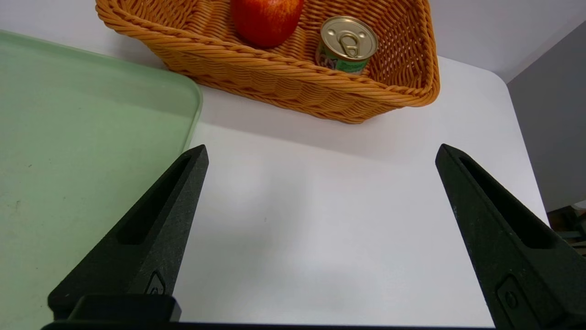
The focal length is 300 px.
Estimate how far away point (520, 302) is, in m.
0.069
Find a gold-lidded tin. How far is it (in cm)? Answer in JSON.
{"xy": [348, 43], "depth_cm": 32.7}
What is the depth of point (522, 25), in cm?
39.0
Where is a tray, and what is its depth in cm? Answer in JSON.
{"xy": [92, 119], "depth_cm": 27.0}
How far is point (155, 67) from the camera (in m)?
0.318
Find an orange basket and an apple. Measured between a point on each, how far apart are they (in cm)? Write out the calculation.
Orange basket: pixel (283, 87), depth: about 27.9 cm
Apple: pixel (266, 18), depth: about 29.8 cm
Offset across the image: about 7.7 cm
Depth offset = 29.8 - 27.9 = 1.9 cm
Total distance = sqrt(offset across the image^2 + depth offset^2) = sqrt(7.7^2 + 1.9^2) = 7.9 cm
